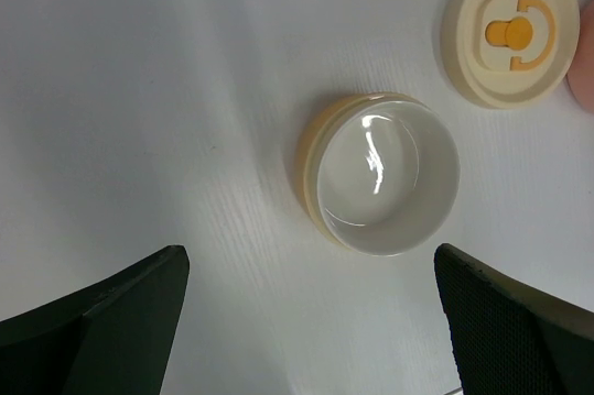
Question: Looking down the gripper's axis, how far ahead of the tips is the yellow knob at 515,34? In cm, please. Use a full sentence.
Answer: For the fingertips to be even with the yellow knob at 515,34, the arm must advance 23.2 cm.

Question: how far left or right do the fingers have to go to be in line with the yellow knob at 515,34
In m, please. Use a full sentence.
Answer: In the left-right direction, the yellow knob at 515,34 is displaced from the claw by 0.161 m to the right.

